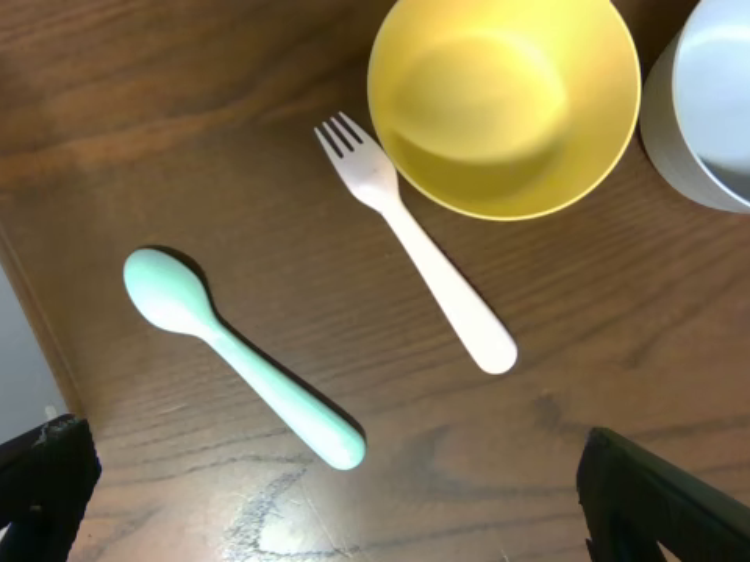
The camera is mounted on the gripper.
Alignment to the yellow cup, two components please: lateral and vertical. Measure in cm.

9.1 cm to the right, 5.8 cm up

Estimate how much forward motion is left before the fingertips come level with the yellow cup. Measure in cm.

21.3 cm

